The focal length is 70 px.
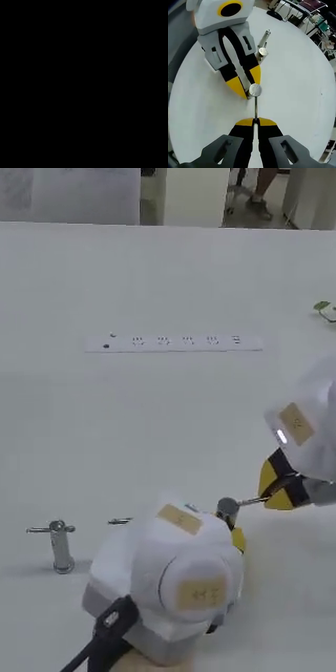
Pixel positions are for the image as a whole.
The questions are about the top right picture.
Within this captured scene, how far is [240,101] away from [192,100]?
4.73 inches

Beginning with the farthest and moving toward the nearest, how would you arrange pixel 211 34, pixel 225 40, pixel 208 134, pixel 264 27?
pixel 264 27 → pixel 225 40 → pixel 208 134 → pixel 211 34

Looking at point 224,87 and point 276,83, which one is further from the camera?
point 276,83

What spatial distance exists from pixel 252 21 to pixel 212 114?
35.7 cm

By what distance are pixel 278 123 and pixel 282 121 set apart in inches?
0.48

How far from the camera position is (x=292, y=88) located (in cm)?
20.4

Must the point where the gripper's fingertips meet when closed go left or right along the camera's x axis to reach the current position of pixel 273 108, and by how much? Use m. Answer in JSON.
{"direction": "right", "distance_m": 0.047}

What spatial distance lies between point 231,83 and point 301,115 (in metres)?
0.240

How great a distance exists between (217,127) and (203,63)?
0.512 ft

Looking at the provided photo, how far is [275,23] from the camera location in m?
0.281

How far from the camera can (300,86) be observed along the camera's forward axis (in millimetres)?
217

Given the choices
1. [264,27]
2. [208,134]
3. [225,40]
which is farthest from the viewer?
[264,27]

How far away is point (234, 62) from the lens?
17.5 cm

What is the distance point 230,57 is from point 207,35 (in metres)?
0.101

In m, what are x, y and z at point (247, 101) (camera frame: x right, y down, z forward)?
(-0.010, 0.039, 0.162)

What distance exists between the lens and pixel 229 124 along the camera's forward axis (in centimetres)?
14.0

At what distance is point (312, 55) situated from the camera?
1.010 ft

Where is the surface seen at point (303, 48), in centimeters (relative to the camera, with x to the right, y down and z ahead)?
(27.5, -19.2, 29.1)

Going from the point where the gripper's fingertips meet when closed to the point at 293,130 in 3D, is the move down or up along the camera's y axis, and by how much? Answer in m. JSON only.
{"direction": "down", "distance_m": 0.084}

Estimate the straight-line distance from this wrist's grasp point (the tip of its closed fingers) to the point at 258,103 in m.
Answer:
0.048

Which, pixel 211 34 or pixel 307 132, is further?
pixel 307 132

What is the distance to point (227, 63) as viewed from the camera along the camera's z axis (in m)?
0.099

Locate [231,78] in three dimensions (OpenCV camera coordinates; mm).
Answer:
(-30, -8, 104)

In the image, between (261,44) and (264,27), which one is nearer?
(261,44)

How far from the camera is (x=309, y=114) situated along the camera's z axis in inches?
8.05

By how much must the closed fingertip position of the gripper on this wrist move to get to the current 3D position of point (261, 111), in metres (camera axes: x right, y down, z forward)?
(0.014, 0.000, 0.040)

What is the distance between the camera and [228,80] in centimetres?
10.3
